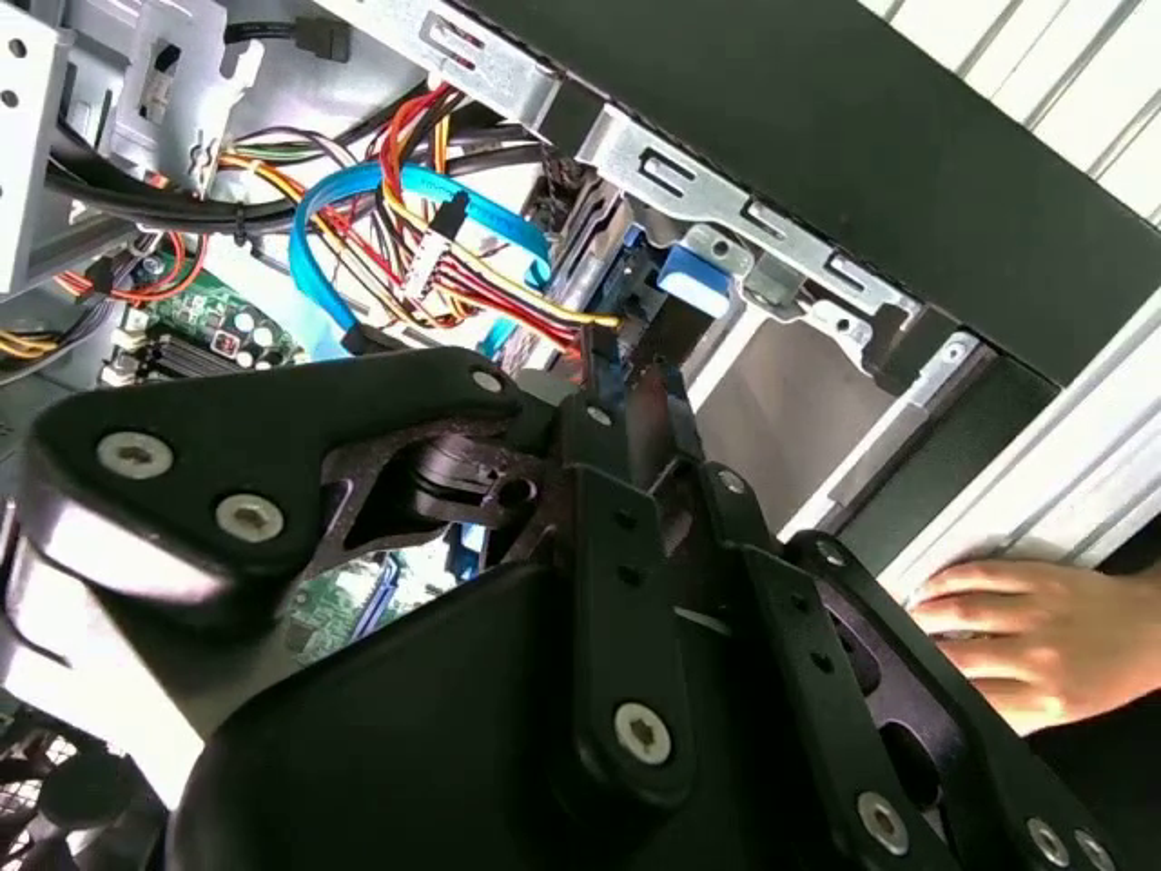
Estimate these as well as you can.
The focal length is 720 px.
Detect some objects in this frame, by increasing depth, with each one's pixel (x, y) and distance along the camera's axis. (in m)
1. blue flat cable: [303, 267]; 0.140 m
2. black cable connector: [447, 222]; 0.154 m
3. blue plastic latch: [684, 274]; 0.161 m
4. blue flat cable: [497, 336]; 0.262 m
5. black cable connector: [102, 276]; 0.272 m
6. black cable connector: [327, 39]; 0.277 m
7. green circuit board: [211, 314]; 0.319 m
8. green circuit board: [325, 610]; 0.408 m

